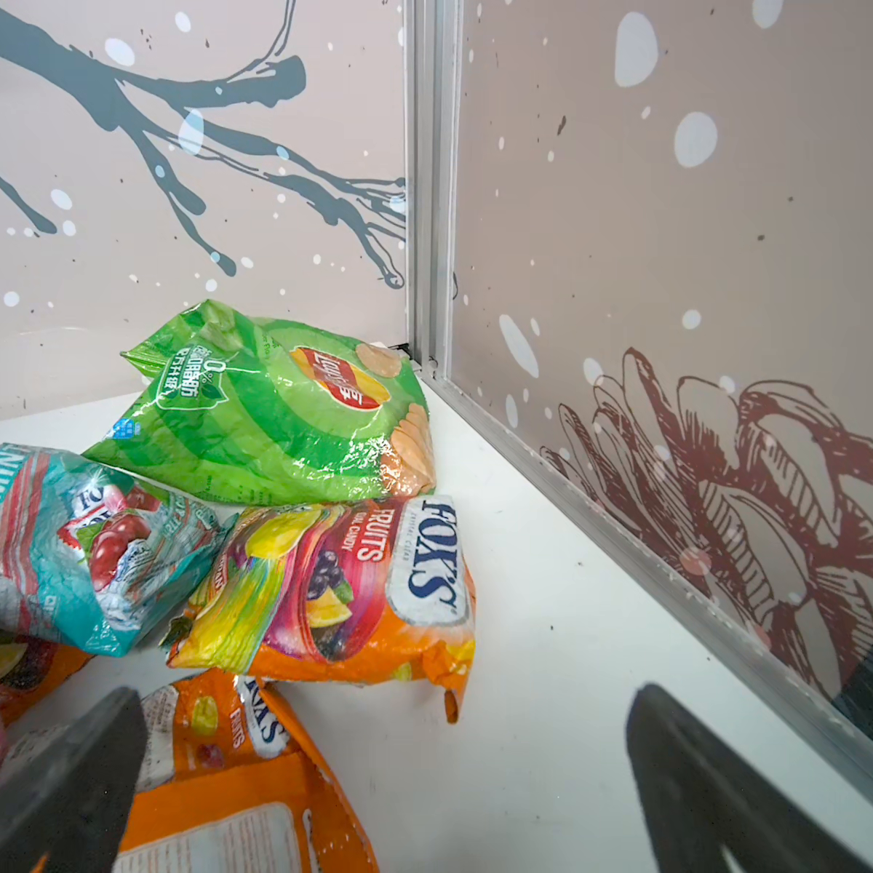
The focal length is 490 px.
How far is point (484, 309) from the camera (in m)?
0.46
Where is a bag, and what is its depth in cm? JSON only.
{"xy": [339, 592], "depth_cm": 19.0}
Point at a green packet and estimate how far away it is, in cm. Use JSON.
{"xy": [281, 413], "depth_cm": 27.2}
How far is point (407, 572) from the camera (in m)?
0.20
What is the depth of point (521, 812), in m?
0.18
